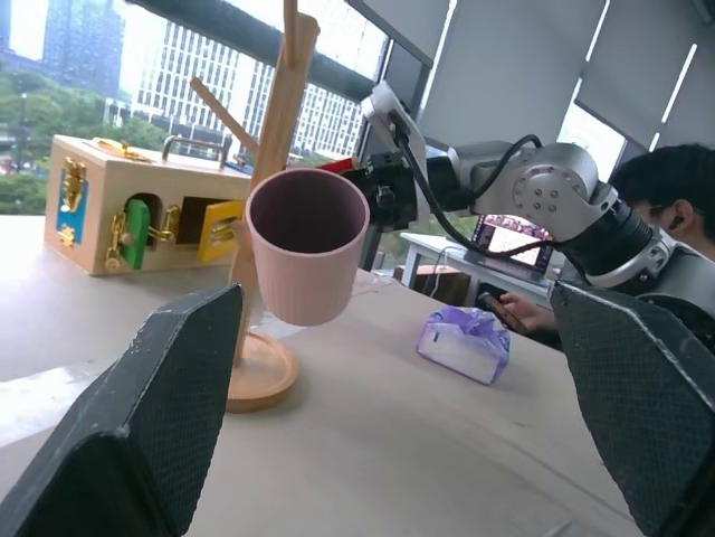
Estimate the camera's range to the tree post located at 279,124. Give it in inches. roughly 12.2 inches
What's the camera's distance to the person located at 670,190 in inches? roughly 34.0 inches
Is point 65,394 less than 8 inches out from the lens? no
How far back from the lens is point 83,282 in inches? roughly 18.9 inches
distance camera point 261,141
Give it in inches. roughly 12.3 inches
How much distance separates the camera from point 682,251 in inches? roughly 14.7 inches
Camera distance of point 696,384 in inches? roughly 2.5 inches
Camera-to-point 658,472 range in inches? roughly 2.5 inches
